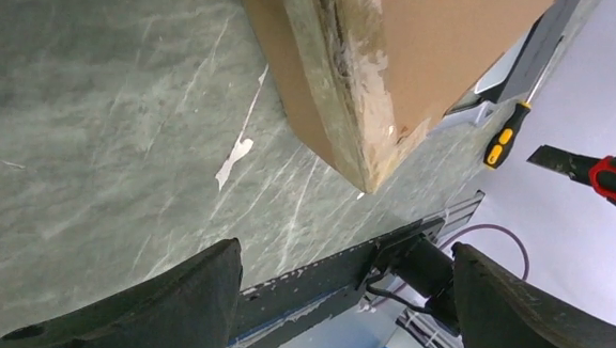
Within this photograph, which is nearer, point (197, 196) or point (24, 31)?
point (24, 31)

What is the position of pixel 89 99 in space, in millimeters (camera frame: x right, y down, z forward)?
(-78, -27, 179)

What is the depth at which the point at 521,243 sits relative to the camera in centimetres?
78.4

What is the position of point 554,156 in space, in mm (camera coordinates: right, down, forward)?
(172, -13, 303)

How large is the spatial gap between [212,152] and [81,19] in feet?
0.306

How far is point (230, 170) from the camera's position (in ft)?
0.855

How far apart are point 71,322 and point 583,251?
0.814 m

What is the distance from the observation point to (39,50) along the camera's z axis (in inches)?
6.22

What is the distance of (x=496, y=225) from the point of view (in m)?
0.811

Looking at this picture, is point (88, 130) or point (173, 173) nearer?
point (88, 130)

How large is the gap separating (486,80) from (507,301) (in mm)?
355

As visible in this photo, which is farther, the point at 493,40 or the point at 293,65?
the point at 493,40

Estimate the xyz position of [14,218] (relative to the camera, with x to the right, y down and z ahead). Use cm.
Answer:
(-10.9, 1.7, 18.6)

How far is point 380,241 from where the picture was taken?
20.60 inches

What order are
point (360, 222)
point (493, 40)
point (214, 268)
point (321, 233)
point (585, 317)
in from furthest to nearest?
point (360, 222) > point (321, 233) > point (493, 40) > point (214, 268) > point (585, 317)

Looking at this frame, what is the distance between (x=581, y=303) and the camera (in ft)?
2.381

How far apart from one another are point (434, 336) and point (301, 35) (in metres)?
0.825

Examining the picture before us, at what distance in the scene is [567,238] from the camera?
731 mm

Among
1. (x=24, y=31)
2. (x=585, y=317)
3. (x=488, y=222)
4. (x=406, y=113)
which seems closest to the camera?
(x=585, y=317)

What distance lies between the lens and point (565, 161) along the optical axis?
0.973ft

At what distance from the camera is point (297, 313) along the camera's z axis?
456 mm

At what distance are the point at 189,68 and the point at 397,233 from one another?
40.1 centimetres

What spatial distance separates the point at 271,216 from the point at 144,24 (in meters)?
0.169
